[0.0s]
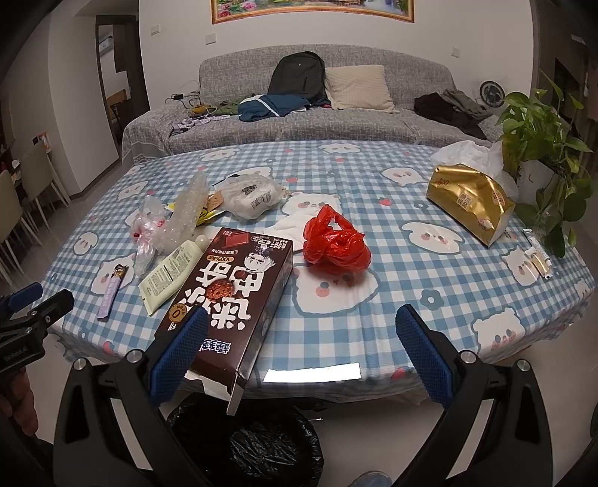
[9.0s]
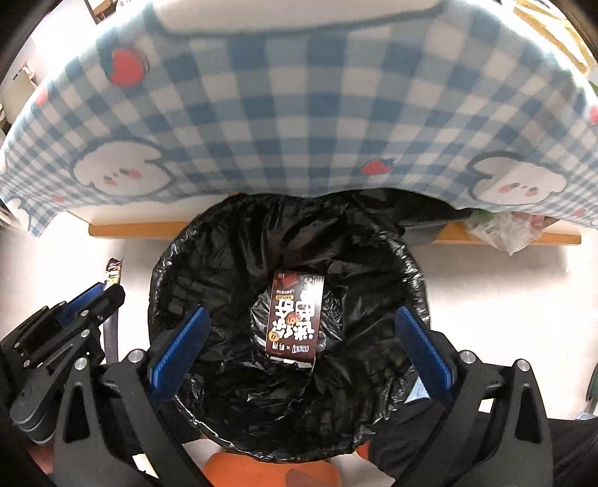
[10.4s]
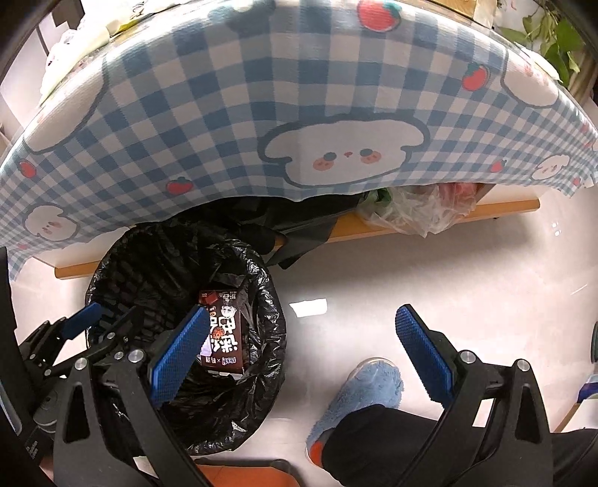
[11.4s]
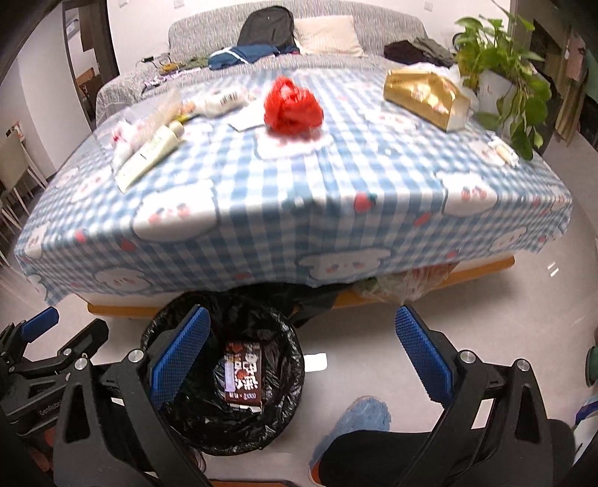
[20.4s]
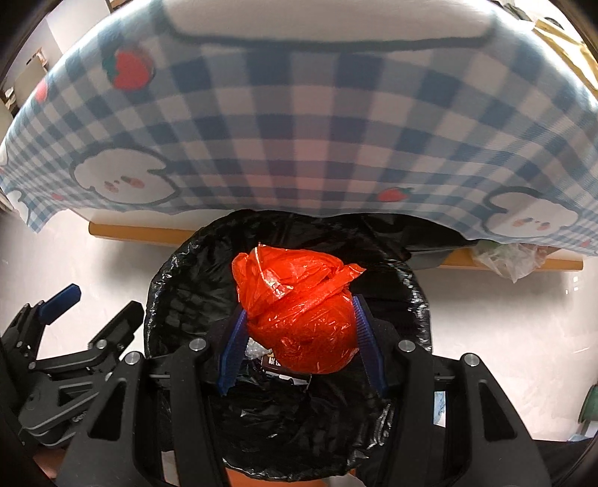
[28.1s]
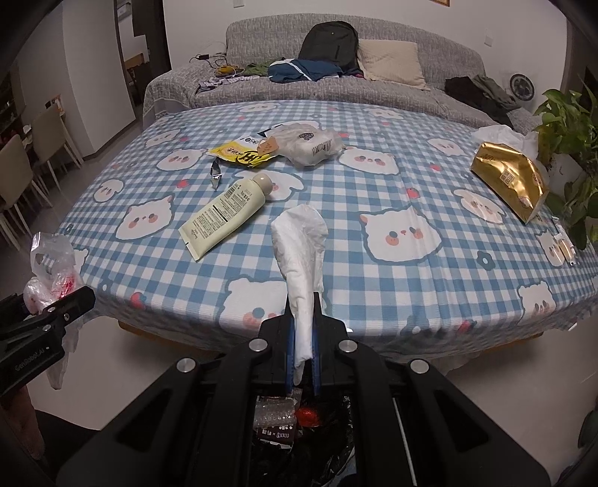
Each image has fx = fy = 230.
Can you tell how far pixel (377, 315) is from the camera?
approximately 189 mm
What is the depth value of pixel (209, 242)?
approximately 230 mm
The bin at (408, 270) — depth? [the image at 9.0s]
approximately 196 mm
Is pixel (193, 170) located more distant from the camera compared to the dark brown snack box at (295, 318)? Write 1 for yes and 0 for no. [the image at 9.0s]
0
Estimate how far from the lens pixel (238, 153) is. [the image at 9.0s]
approximately 128 mm
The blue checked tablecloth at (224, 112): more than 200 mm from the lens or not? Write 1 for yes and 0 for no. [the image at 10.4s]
0
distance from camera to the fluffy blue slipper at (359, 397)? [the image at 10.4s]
approximately 346 mm
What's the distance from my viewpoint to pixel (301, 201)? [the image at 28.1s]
approximately 281 mm
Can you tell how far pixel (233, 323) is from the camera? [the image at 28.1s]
approximately 188 mm
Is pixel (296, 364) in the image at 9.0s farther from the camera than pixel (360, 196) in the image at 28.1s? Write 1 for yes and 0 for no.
1
